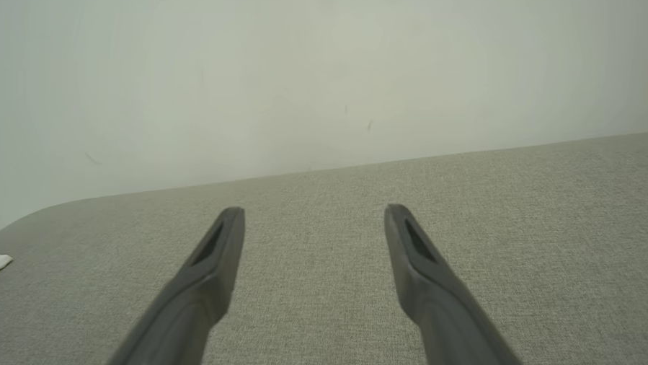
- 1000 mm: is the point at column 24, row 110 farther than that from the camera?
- nope
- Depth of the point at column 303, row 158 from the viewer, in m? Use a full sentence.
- The distance from the camera to the point at column 303, row 158 is 0.607 m.
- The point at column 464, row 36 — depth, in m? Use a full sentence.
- Along the camera's viewing axis, the point at column 464, row 36 is 0.478 m out.
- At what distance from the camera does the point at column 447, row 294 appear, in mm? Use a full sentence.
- From the viewpoint of this photo, the point at column 447, row 294 is 77 mm away.
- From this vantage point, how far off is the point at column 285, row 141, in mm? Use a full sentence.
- The range from the camera to the point at column 285, row 141 is 599 mm.
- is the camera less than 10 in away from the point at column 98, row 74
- nope
